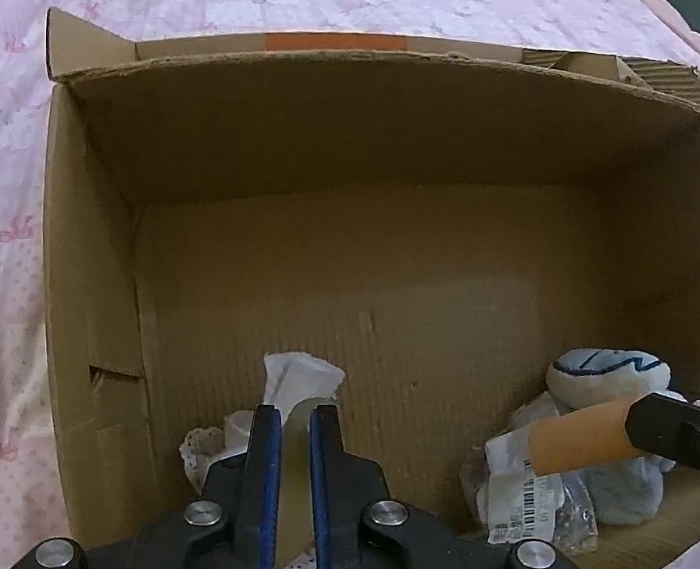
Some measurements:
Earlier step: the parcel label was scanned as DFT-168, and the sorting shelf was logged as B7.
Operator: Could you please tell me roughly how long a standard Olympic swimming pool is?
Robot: 50 metres
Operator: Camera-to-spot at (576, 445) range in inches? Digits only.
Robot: 6.0
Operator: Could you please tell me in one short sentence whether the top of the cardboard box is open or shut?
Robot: The top of the cardboard box is open.
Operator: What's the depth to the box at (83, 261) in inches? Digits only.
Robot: 4.9
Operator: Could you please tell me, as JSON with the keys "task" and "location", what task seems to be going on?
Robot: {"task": "picking up or placing small items", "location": "inside a cardboard container"}
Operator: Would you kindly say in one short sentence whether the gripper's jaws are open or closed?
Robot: The jaws are partly open, with a narrow gap between them.
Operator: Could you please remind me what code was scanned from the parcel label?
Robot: DFT-168
